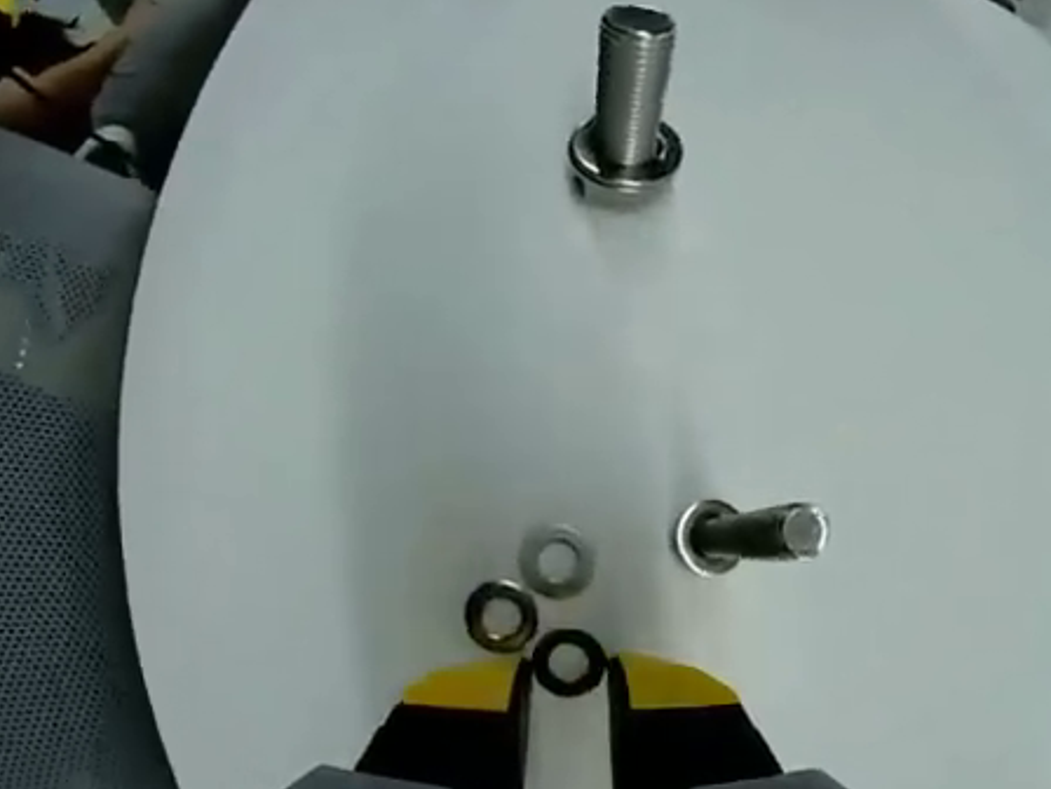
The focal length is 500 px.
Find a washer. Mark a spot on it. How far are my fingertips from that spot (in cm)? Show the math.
Where the fingertips would meet: pixel (592, 640), depth ≈ 12.8 cm
Washer: pixel (493, 592), depth ≈ 12.4 cm
Ahead = object depth - fingertip depth = 12.4 - 12.8 = -0.4 cm
Right of the fingertips ≈ -2.6 cm
Down from the fingertips ≈ -1.5 cm
Total distance = √(ahead² + right² + down²) = √((-0.4)² + (-2.6)² + (-1.5)²) = 3.0 cm
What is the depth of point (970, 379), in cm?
13.1
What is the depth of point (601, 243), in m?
0.145
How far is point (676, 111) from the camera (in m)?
0.158
